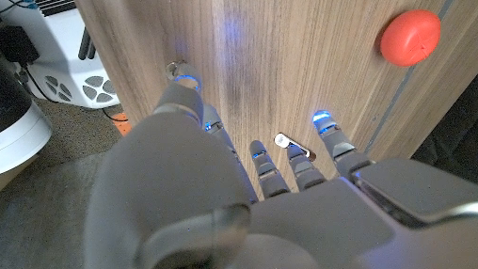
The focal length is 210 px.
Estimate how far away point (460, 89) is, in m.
0.50
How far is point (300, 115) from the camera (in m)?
0.34
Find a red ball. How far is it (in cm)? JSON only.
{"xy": [411, 34], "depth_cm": 26.0}
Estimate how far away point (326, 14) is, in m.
0.24
